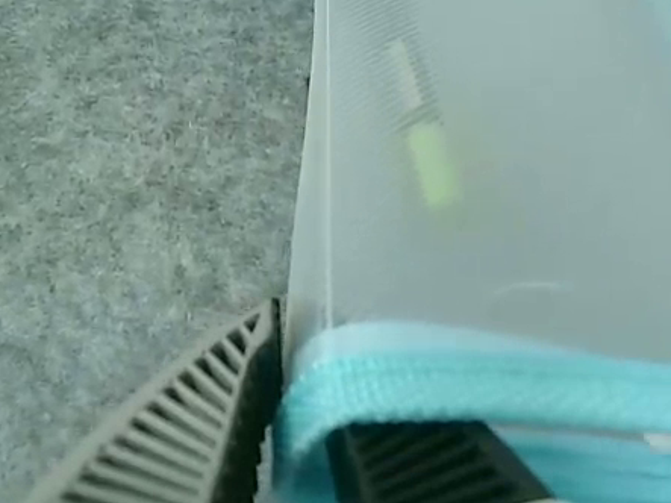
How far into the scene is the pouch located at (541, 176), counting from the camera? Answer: 0.163 meters
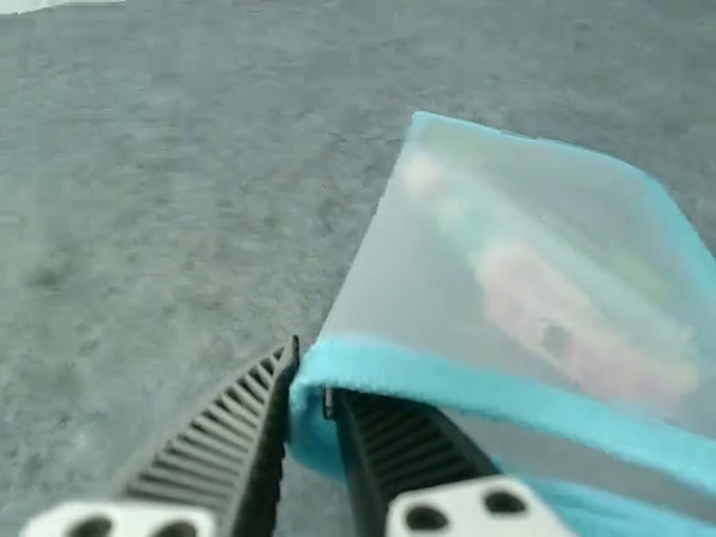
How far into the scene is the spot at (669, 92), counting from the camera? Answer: 0.251 meters
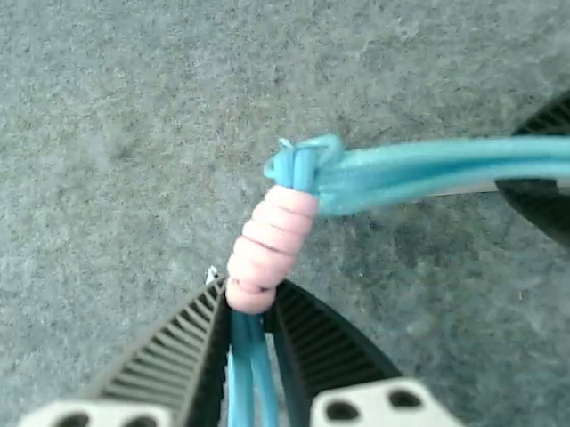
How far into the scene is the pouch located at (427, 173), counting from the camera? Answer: 0.121 meters
